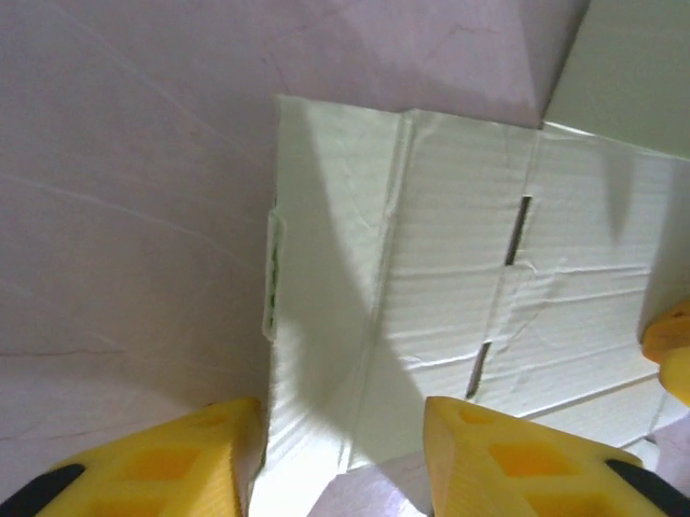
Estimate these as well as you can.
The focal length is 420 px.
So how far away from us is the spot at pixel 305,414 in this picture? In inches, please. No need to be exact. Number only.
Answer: 4
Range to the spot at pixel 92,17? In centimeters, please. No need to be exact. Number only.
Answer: 6
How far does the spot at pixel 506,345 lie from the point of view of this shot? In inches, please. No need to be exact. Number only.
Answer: 5
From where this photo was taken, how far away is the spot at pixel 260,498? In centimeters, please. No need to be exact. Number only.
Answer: 11
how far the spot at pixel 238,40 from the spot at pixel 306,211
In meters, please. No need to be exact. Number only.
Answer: 0.03
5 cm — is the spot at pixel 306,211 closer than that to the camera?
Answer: No
